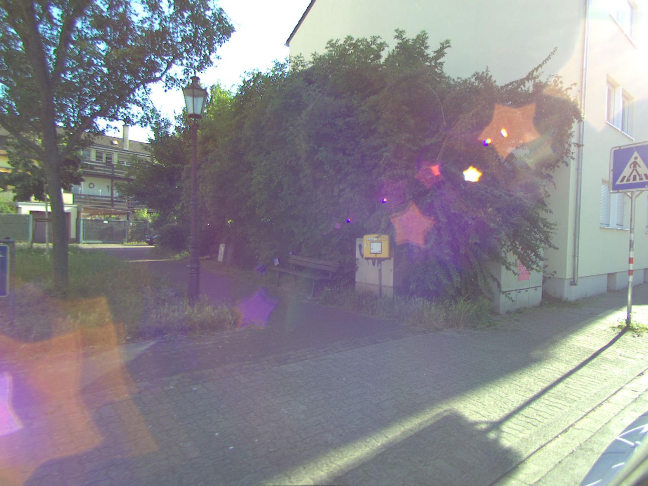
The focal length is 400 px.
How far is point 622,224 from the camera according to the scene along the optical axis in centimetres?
1291

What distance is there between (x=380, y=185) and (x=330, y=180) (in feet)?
4.51

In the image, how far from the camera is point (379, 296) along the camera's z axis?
8.85m

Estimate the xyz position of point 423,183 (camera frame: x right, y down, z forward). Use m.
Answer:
(1.78, -1.03, 7.28)

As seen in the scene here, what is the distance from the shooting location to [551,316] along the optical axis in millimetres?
7816

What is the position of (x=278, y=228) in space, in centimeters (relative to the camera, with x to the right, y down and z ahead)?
(-140, -44, 1211)

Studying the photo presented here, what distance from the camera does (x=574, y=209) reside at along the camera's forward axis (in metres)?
9.76

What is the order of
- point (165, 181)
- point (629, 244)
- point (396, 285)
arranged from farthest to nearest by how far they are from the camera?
point (165, 181)
point (629, 244)
point (396, 285)

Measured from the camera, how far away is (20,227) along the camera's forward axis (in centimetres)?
2369

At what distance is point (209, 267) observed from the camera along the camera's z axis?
13.5m

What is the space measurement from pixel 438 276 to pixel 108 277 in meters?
7.25

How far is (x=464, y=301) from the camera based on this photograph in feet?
23.6

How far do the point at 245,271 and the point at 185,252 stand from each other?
5716 millimetres

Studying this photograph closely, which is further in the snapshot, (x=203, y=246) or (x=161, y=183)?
(x=161, y=183)

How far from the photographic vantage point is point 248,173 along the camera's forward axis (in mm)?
11683

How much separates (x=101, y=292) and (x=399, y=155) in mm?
6614

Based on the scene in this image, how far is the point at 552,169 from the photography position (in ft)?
32.3

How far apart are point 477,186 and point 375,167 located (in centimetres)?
195

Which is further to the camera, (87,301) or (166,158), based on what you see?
(166,158)

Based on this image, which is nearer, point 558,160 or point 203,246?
point 558,160

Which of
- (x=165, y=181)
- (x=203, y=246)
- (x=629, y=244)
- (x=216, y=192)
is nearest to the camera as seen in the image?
(x=216, y=192)

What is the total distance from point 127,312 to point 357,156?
16.4 ft

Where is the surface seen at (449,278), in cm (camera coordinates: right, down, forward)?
(221, 60, 722)
